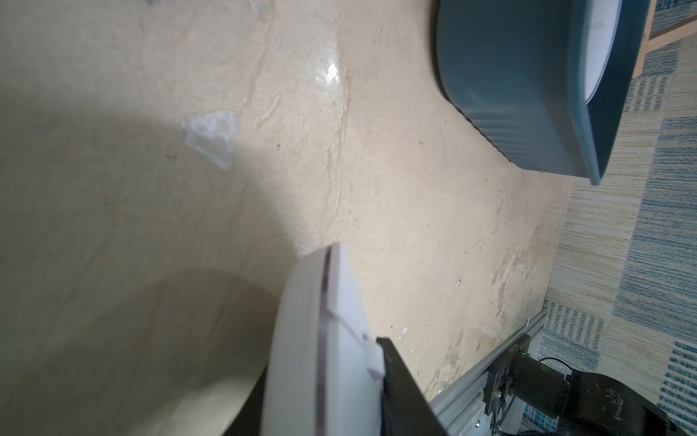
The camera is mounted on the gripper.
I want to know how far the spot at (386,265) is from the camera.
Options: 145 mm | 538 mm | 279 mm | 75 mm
145 mm
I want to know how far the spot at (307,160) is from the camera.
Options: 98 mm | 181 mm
98 mm
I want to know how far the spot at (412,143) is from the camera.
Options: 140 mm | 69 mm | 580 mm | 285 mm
140 mm
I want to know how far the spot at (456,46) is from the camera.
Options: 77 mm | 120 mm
120 mm
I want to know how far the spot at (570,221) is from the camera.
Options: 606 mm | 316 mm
606 mm
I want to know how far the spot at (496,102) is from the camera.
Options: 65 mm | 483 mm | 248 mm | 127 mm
127 mm
